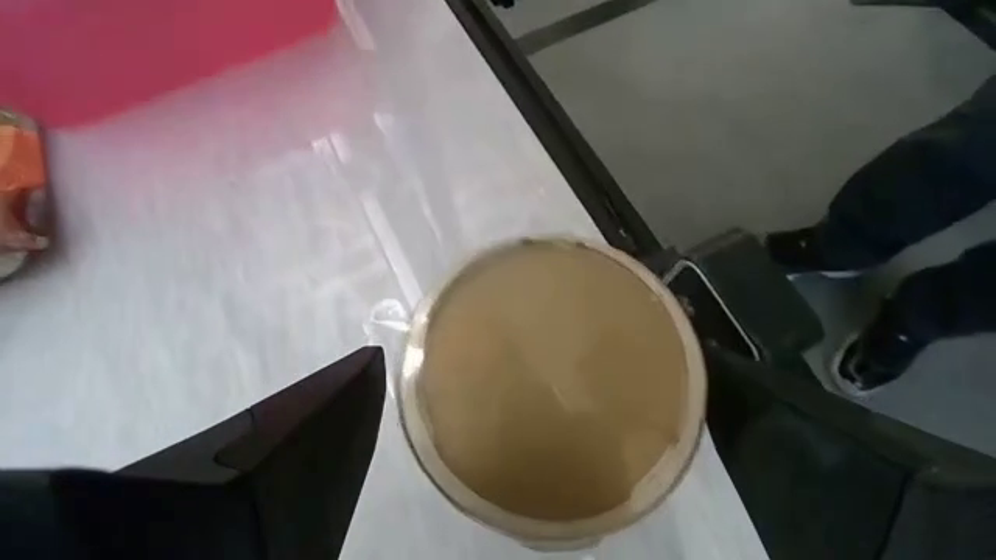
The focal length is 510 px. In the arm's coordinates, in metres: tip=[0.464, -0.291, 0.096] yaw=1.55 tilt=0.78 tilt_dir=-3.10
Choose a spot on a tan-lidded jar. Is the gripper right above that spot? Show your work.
Tan-lidded jar: at (551, 381)
Spot straight below the gripper: (547, 372)
Gap right in the picture ≈ 0.001 m
Gap up in the picture ≈ -0.004 m
Picture right, in the arm's axes = (cos(yaw), sin(yaw)) = (cos(1.55), sin(1.55)) = (0.021, 1.000)
Picture up, in the arm's axes = (-sin(yaw), cos(yaw)) = (-1.000, 0.021)
Move = gap right × picture right + gap up × picture up = 0.001 × (0.021, 1.000) + (-0.004) × (-1.000, 0.021) = (0.004, 0.001) m
Target = tip + move = (0.464, -0.291) + (0.004, 0.001) = (0.468, -0.290) m
Length of the move = √(0.004² + 0.001²) = 0.004 m
Lined up (within 0.02 m)? 0.004 < 0.02, so yes
